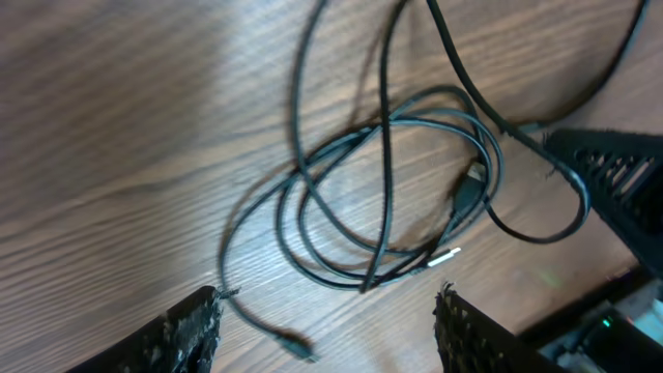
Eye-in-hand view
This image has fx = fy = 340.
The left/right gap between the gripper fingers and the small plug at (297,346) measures 3.0 cm to the left.
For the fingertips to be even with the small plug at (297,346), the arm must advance 12.8 cm.
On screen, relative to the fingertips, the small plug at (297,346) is lower.
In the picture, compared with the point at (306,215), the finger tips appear lower.
